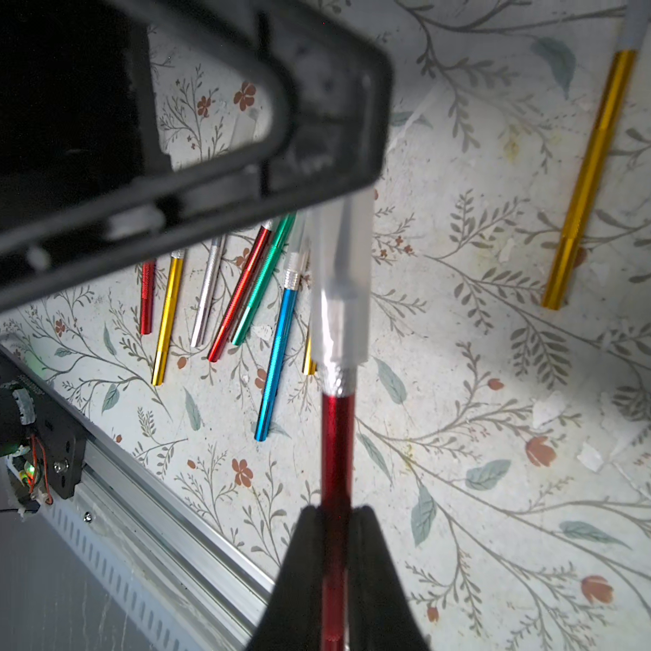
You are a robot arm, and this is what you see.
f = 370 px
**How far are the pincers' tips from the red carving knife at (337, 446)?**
1.2 inches

